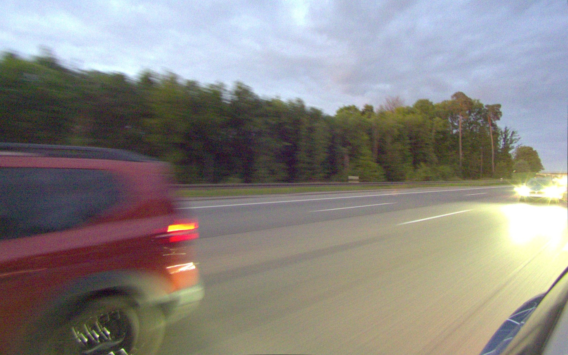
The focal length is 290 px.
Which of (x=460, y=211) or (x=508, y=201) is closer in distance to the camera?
(x=460, y=211)

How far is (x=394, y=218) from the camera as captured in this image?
10.1 metres

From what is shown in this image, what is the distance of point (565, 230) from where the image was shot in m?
8.22

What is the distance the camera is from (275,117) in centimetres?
4914

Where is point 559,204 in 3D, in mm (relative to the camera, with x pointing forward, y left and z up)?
(15854, -15064, -1562)

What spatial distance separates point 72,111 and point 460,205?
35.5m

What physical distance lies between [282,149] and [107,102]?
26839 millimetres

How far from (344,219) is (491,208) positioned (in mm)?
8475

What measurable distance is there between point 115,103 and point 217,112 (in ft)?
42.9

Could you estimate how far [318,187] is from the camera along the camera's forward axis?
89.2 ft

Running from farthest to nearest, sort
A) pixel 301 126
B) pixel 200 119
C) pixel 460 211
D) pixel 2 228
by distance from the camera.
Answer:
pixel 301 126 > pixel 200 119 > pixel 460 211 > pixel 2 228

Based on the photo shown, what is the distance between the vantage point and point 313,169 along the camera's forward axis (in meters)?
51.8

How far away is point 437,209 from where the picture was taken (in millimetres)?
12705

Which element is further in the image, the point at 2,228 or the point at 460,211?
the point at 460,211

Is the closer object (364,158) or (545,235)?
(545,235)

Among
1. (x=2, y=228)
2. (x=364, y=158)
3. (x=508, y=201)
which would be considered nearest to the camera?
(x=2, y=228)

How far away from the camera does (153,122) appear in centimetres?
3197

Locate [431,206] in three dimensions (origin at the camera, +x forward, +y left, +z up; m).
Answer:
(13.93, -7.18, -1.48)

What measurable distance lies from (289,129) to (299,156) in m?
4.62

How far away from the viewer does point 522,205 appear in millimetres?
15098

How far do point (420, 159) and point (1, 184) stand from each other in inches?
3379

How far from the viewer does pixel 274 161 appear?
151ft

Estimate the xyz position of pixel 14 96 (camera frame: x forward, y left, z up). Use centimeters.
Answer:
(3580, 3235, 913)
